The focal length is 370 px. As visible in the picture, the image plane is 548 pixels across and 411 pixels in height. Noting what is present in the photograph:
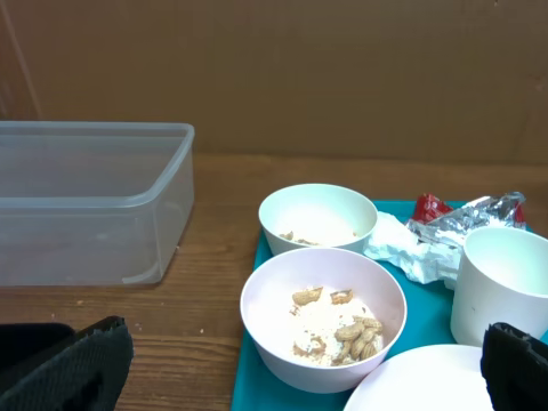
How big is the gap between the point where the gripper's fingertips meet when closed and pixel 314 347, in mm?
189

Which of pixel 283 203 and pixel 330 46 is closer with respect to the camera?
pixel 283 203

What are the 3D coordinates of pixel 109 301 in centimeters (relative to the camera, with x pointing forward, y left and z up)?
(34.0, 14.4, -8.5)

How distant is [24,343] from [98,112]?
1.418 feet

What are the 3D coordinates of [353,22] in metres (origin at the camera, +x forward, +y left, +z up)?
(0.506, -0.111, 0.255)

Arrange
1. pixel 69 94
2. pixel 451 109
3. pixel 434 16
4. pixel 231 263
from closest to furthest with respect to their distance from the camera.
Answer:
1. pixel 231 263
2. pixel 434 16
3. pixel 451 109
4. pixel 69 94

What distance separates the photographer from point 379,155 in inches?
23.45

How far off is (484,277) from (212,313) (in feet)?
0.710

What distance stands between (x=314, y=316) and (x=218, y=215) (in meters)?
0.212

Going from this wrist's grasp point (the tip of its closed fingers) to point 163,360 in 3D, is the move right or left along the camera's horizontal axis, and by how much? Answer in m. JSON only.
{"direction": "left", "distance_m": 0.090}

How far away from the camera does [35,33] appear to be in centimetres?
56.3

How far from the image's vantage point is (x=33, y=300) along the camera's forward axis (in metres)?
0.343

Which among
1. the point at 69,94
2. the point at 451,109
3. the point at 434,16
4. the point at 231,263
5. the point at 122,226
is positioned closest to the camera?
the point at 122,226

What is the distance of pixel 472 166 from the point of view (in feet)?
1.912

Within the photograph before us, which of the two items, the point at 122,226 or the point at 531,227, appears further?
the point at 531,227

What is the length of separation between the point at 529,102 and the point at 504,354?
0.595 m

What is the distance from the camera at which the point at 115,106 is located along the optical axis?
23.71 inches

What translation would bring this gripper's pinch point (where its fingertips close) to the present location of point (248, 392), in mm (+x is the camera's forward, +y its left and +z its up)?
(158, 25, -93)

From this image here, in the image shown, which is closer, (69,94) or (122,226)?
(122,226)

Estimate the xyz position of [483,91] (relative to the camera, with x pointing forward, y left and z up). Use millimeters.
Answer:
(531, -317, 172)

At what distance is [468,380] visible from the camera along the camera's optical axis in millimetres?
245

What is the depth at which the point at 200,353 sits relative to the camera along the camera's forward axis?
289 mm

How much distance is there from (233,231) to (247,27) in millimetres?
293

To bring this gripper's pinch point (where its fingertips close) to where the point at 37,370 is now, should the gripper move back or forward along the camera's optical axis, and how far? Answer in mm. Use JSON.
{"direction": "back", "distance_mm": 26}

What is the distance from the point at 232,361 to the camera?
0.924ft

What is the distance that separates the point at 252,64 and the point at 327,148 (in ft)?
0.563

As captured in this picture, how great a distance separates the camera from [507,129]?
1.819 feet
